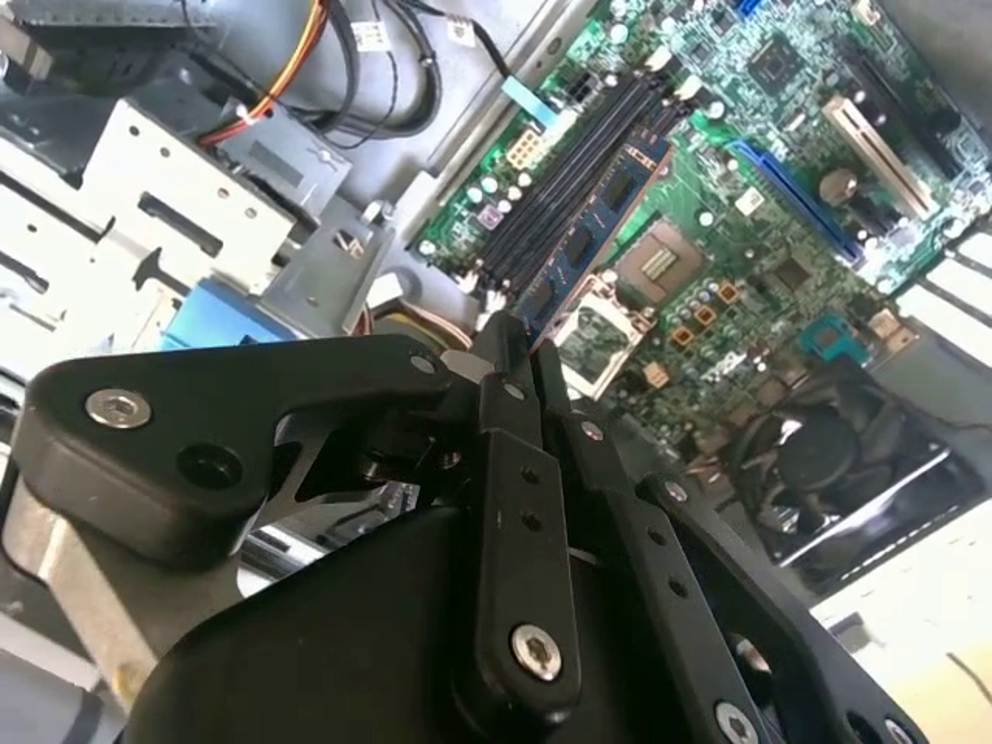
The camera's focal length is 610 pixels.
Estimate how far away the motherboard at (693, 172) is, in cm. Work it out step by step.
Real size ~ 25.2 cm
Opposite edges: (557, 66), (911, 342)
Size in the image = sqrt((911 - 557)**2 + (342 - 66)**2) = 449 px
Distance from the camera = focal length * real size / size in the image = 610 * 25.2 / 449 = 34.2 cm
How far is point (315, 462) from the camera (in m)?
0.10
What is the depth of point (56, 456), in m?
0.06
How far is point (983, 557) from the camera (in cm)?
27.7
